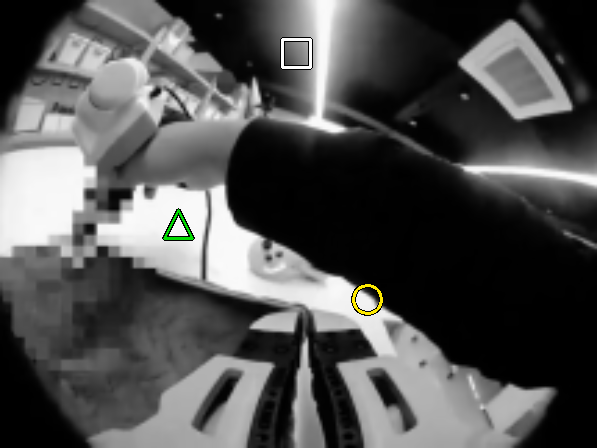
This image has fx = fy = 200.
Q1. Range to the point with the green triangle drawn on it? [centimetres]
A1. about 29 cm

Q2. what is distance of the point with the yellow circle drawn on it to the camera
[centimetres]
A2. about 31 cm

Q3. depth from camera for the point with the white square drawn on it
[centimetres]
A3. about 229 cm

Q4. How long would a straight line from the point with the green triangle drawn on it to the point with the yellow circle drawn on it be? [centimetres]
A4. about 35 cm

